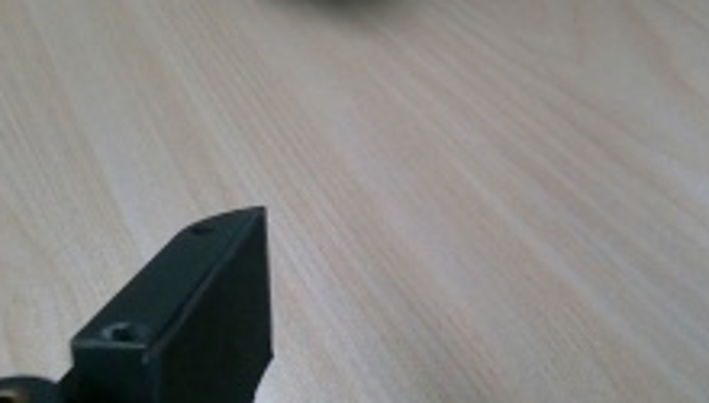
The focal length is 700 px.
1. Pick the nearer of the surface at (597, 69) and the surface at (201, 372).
The surface at (201, 372)
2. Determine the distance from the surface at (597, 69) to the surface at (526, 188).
4.3 centimeters
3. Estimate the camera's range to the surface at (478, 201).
17.4 centimeters
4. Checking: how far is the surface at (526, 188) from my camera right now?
17.2 centimeters
